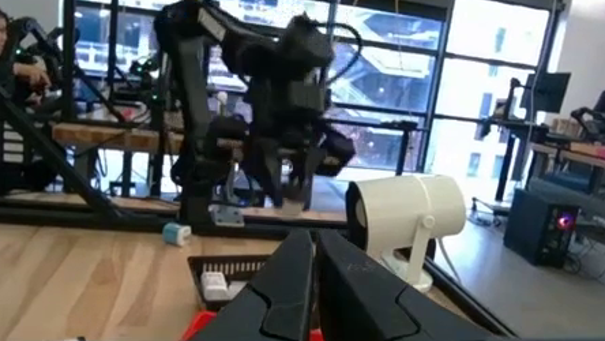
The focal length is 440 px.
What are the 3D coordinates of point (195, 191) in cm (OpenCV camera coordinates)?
(-17.9, 3.5, 73.4)

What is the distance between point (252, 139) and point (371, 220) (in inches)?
7.95

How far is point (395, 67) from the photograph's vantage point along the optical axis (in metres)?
4.426

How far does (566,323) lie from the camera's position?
236.1 centimetres

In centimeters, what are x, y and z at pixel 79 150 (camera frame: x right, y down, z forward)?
(-84.2, -7.5, 163.4)

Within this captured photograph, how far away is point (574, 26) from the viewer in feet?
14.022

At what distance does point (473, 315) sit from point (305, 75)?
37.8 cm

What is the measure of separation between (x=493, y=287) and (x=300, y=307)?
2.945 m

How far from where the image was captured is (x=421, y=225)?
0.617 m

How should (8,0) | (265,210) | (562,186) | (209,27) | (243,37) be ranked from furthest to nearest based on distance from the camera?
1. (562,186)
2. (8,0)
3. (265,210)
4. (209,27)
5. (243,37)

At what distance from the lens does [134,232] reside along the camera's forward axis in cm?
72.0

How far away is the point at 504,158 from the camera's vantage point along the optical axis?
3.947 m

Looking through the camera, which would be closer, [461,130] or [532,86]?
[532,86]

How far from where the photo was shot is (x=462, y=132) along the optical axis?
454.4cm

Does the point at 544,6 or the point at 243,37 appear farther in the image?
the point at 544,6

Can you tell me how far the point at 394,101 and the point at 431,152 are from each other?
647mm

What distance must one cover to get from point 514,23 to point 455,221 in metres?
4.500

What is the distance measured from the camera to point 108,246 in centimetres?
65.1

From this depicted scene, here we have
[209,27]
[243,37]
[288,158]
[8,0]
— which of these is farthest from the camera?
[8,0]

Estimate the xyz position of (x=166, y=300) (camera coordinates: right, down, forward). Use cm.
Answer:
(-16.4, 15.7, 52.6)

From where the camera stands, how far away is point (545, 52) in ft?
14.616

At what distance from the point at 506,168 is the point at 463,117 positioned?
0.809 meters

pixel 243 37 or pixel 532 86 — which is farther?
pixel 532 86
